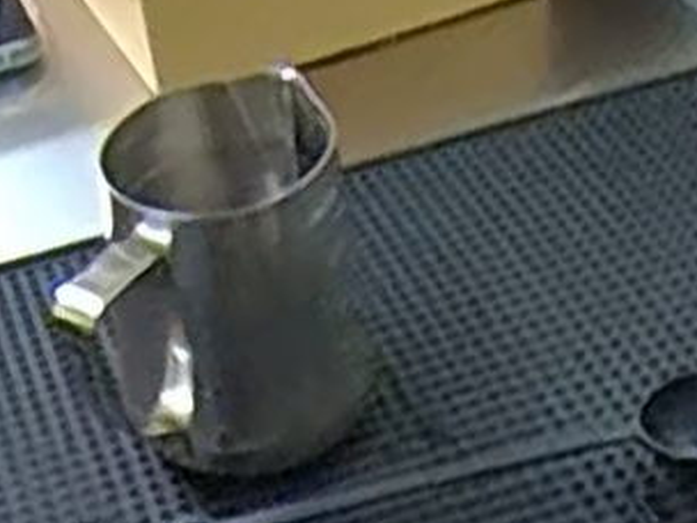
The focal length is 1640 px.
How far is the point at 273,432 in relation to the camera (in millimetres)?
549

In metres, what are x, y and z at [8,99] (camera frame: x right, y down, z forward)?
(-0.164, -0.078, 0.780)

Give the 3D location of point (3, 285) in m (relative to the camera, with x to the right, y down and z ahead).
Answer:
(-0.140, 0.010, 0.655)

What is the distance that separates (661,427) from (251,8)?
0.278 metres

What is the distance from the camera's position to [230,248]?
0.536m

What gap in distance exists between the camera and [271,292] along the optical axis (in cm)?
54.7

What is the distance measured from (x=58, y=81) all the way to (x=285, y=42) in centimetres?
12.3

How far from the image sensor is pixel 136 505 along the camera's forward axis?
1.786 feet

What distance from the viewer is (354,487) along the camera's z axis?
1.780 feet

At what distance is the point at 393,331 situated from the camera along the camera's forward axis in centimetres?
60.0

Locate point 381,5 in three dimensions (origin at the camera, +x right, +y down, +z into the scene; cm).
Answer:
(1.5, -11.5, 74.3)

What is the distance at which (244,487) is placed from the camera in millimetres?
547

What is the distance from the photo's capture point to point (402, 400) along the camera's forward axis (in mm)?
574

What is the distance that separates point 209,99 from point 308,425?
0.375ft

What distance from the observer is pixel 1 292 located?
654mm

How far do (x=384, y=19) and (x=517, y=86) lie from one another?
0.348 ft
